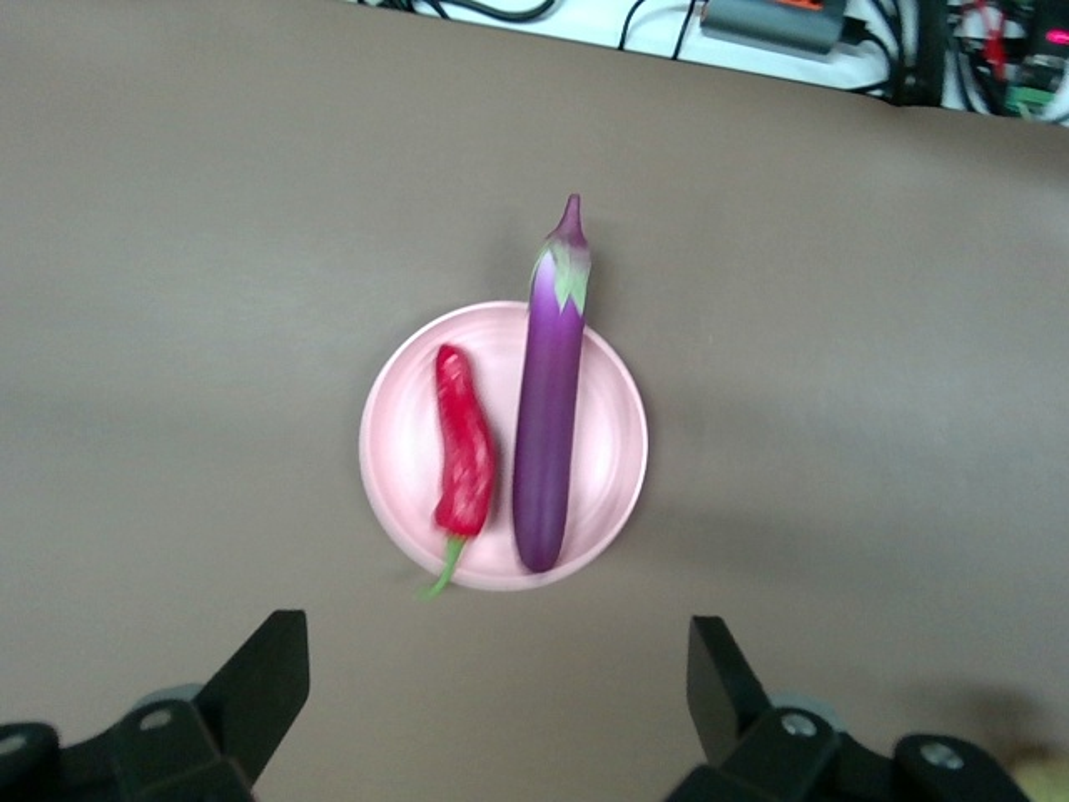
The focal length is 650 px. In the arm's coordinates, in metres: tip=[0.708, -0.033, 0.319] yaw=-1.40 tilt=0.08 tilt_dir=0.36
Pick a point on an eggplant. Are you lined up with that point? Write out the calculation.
Eggplant: pixel (553, 411)
Spot straight below the gripper: (531, 496)
Offset right in the image: about 0.016 m
Offset up in the image: about 0.056 m
Image right, in the arm's axes = (cos(yaw), sin(yaw)) = (cos(-1.40), sin(-1.40)) = (0.170, -0.985)
Image up, in the arm's axes = (-sin(yaw), cos(yaw)) = (0.985, 0.170)
Move = offset right * image right + offset up * image up = 0.016 * (0.170, -0.985) + 0.056 * (0.985, 0.170) = (0.058, -0.006) m
Goal = tip + move = (0.708, -0.033) + (0.058, -0.006) = (0.766, -0.039) m
Distance to move = sqrt(0.058^2 + (-0.006)^2) = 0.058 m
Lined up (within 0.02 m)? 0.058 >= 0.02, so no
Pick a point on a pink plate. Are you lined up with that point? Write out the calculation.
Pink plate: pixel (610, 445)
Spot straight below the gripper: (531, 496)
Offset right in the image: about 0.056 m
Offset up in the image: about 0.031 m
Image right, in the arm's axes = (cos(yaw), sin(yaw)) = (cos(-1.40), sin(-1.40)) = (0.170, -0.985)
Image up, in the arm's axes = (-sin(yaw), cos(yaw)) = (0.985, 0.170)
Move = offset right * image right + offset up * image up = 0.056 * (0.170, -0.985) + 0.031 * (0.985, 0.170) = (0.040, -0.050) m
Goal = tip + move = (0.708, -0.033) + (0.040, -0.050) = (0.748, -0.083) m
Distance to move = sqrt(0.040^2 + (-0.050)^2) = 0.064 m
Lined up (within 0.02 m)? 0.064 >= 0.02, so no
